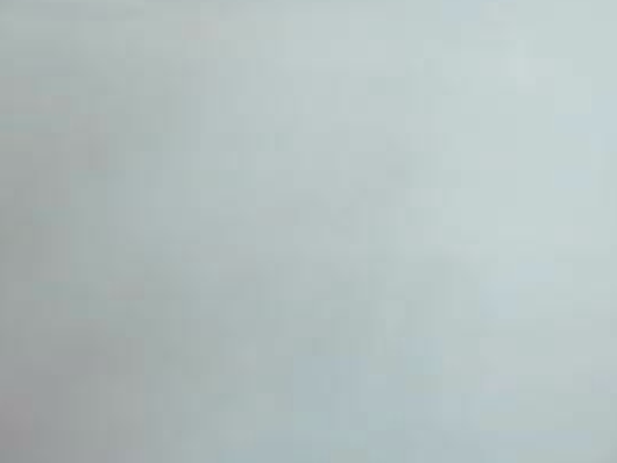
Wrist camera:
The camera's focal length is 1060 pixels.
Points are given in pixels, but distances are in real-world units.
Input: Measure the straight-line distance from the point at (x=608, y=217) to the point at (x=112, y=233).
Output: 0.150 metres
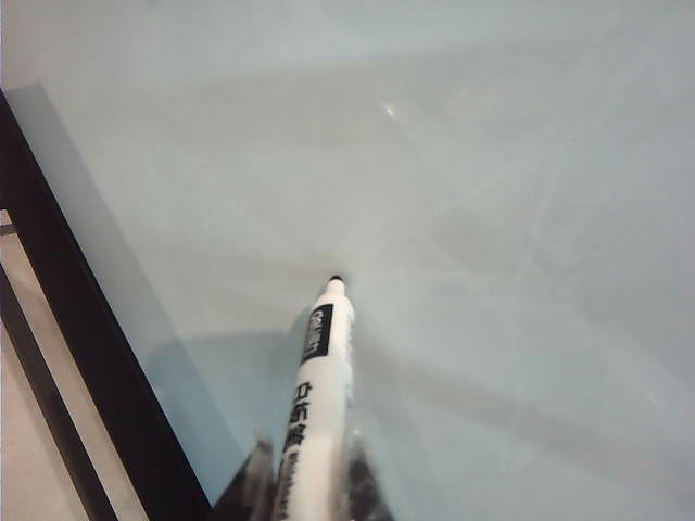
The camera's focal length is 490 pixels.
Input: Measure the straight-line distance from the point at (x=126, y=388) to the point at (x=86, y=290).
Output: 0.084 metres
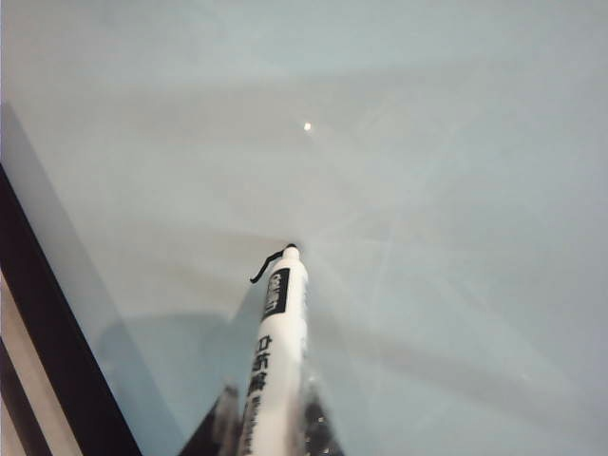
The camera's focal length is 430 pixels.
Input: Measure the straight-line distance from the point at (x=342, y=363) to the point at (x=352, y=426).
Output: 0.026 metres
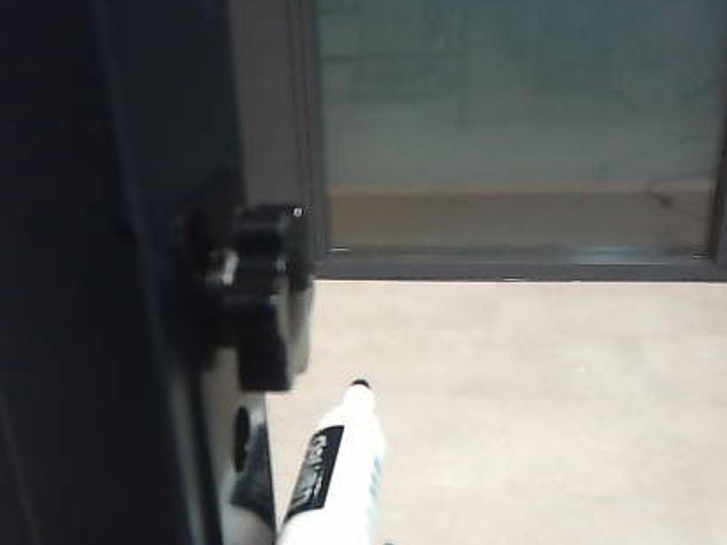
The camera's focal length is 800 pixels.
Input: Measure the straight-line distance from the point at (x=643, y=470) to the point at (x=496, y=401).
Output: 0.333 metres
